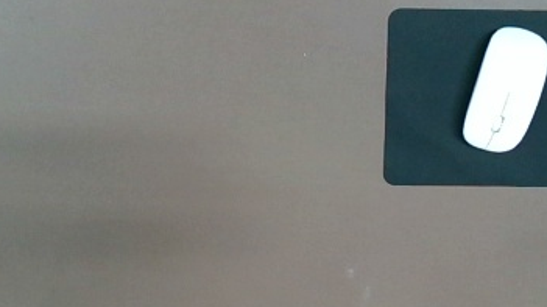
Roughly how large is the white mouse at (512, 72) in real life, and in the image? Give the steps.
Actual size ≈ 11.0 cm
Endpoints: (489, 149), (526, 30)
Size in the image = sqrt((526 - 489)^2 + (149 - 30)^2) = 125 px
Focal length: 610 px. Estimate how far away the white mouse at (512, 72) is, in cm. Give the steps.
Depth = focal length * actual size / size in the image = 610 * 11.0 / 125 = 53.7 cm
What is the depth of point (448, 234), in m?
0.581
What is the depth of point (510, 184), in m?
0.572
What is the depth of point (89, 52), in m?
0.553
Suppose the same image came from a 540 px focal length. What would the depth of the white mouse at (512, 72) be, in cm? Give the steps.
Depth = focal length * actual size / size in the image = 540 * 11.0 / 125 = 47.5 cm
